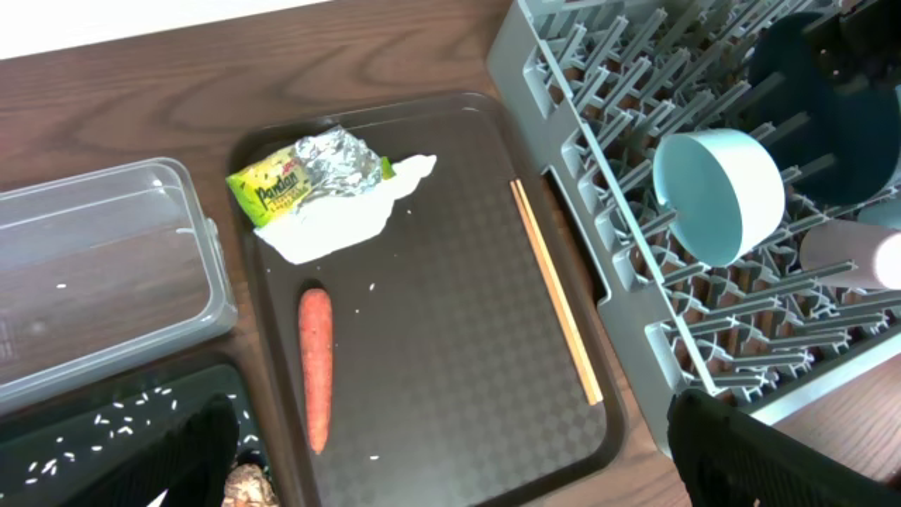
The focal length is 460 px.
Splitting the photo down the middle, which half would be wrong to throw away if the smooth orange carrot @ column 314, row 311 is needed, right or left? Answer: left
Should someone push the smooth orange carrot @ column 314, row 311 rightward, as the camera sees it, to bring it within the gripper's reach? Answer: yes
